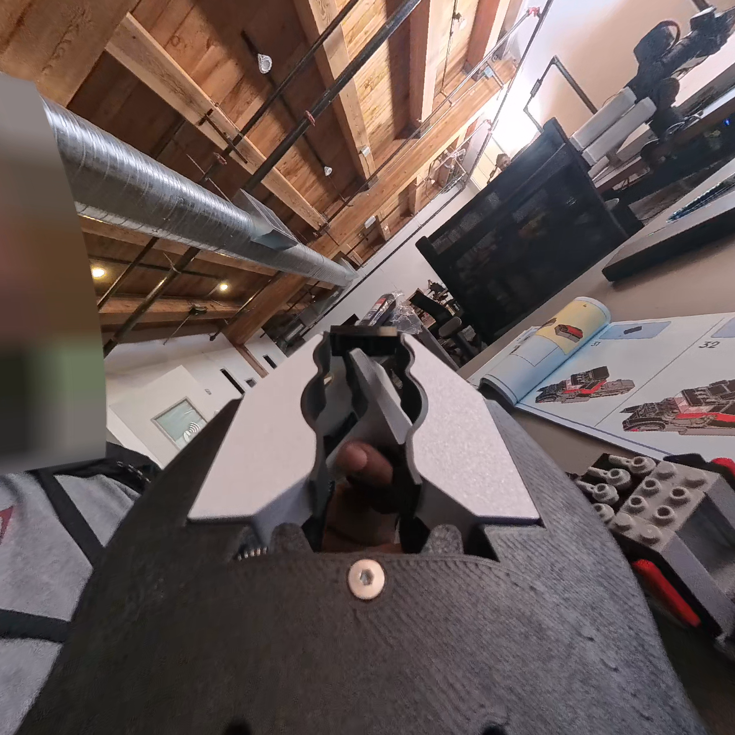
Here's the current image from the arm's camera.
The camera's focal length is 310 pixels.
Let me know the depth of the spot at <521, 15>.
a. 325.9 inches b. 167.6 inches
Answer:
b. 167.6 inches
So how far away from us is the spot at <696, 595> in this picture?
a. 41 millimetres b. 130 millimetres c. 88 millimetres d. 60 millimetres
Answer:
c. 88 millimetres
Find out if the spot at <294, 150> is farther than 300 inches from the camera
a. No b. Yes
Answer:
a. No
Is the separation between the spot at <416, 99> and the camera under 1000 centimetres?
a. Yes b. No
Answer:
a. Yes
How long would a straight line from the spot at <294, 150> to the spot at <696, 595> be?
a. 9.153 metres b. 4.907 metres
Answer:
b. 4.907 metres
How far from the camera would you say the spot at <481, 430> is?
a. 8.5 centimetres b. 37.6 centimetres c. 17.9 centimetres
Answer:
a. 8.5 centimetres
